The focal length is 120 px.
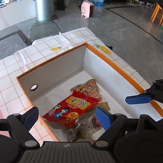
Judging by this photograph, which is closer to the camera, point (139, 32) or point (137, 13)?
point (139, 32)

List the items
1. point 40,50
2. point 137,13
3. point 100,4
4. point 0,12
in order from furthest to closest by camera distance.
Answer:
point 137,13, point 100,4, point 0,12, point 40,50

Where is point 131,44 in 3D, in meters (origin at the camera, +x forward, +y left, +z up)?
(1.267, -0.583, 0.416)

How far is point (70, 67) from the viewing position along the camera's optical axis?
34.2 centimetres

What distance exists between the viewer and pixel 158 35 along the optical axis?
5.409ft

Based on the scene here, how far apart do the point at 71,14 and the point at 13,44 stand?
0.968 m

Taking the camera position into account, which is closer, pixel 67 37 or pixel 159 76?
pixel 67 37

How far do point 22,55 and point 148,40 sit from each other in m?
1.639

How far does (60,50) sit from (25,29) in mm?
1096

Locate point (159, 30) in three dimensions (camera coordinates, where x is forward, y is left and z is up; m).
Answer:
(1.808, -1.542, 0.959)

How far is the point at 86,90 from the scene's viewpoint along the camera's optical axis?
1.081ft

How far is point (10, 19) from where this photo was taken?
1.168m

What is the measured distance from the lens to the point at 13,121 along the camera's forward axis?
0.077 m

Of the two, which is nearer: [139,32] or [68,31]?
[68,31]

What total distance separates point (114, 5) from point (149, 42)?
4.247 feet

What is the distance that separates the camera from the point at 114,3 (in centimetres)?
223.4

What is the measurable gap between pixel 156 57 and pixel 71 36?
1186 millimetres

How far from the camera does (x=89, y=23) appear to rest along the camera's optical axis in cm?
142.1

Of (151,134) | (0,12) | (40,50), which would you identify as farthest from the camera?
(0,12)

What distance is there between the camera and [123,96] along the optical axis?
0.324 meters

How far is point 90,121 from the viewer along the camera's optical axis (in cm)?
26.3

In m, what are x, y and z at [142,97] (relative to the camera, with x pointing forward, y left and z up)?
(0.194, -0.108, -0.028)

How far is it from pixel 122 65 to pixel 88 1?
4.469ft
